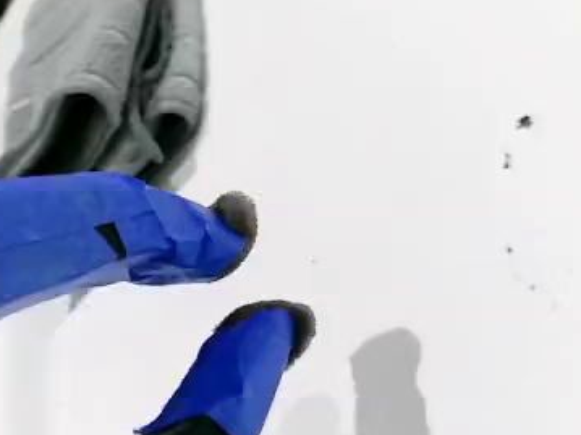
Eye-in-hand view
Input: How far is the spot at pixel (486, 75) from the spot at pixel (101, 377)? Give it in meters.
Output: 0.169 meters.
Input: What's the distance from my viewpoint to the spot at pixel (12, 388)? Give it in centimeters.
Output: 32.2 centimeters.
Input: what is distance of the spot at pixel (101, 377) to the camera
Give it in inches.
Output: 10.2 inches.
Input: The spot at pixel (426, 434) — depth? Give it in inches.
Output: 5.7 inches.
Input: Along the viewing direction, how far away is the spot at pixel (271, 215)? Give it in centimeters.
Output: 21.2 centimeters.
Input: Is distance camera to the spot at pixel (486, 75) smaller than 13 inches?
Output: Yes.
